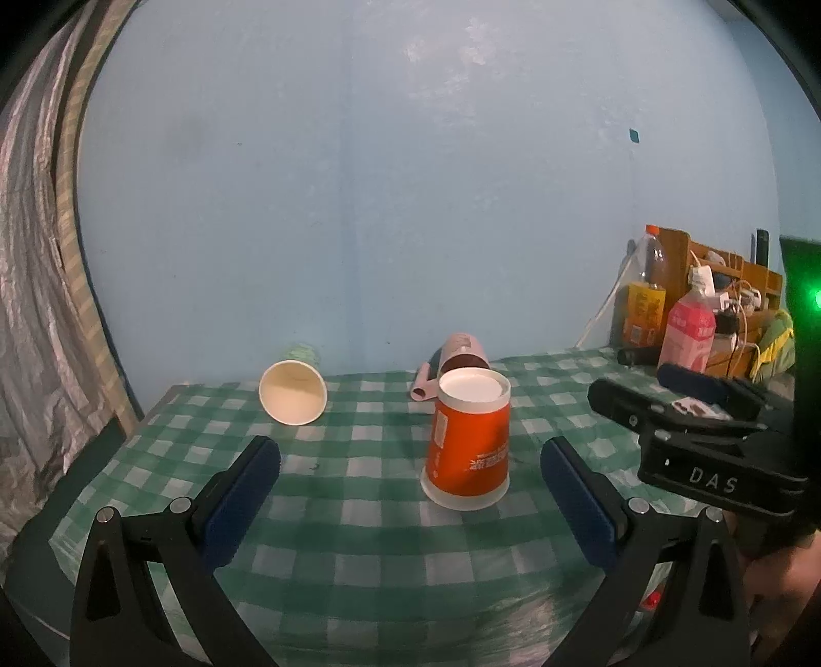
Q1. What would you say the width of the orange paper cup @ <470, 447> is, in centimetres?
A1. 6.6 centimetres

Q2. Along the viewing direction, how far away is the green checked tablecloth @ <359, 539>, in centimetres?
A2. 22.6 centimetres

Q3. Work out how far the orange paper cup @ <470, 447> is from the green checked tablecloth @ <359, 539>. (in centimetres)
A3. 12.1 centimetres

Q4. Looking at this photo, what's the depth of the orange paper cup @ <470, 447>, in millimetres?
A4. 239 millimetres

